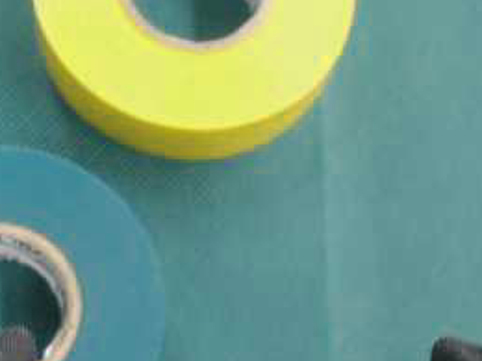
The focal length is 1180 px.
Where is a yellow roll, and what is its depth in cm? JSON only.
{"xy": [177, 99], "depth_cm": 26.1}
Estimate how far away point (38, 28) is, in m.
0.266
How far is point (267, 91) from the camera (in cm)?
26.4
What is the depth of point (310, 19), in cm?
26.9
